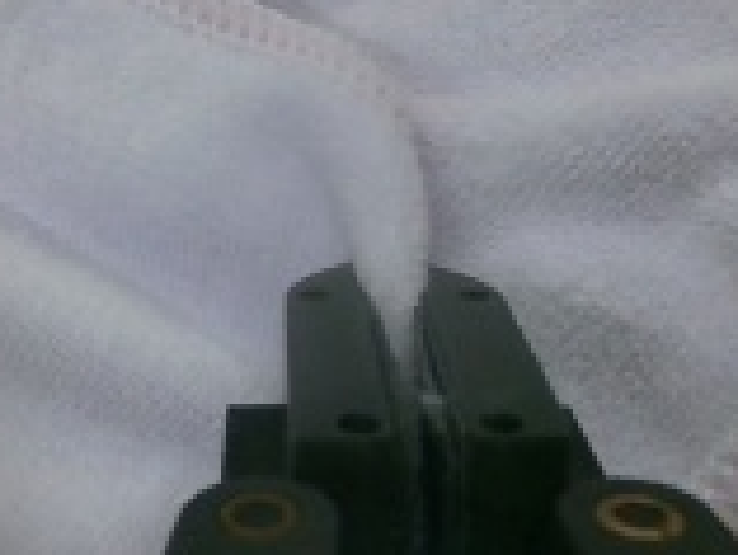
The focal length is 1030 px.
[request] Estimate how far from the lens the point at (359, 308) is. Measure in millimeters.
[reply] Around 104 millimeters.
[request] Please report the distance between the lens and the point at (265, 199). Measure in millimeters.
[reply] Roughly 141 millimeters.
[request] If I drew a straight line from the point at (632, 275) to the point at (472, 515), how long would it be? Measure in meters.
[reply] Approximately 0.056 meters.
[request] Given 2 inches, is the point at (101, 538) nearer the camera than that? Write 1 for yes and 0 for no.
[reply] 0
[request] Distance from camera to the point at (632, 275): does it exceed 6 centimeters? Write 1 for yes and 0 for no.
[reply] 1
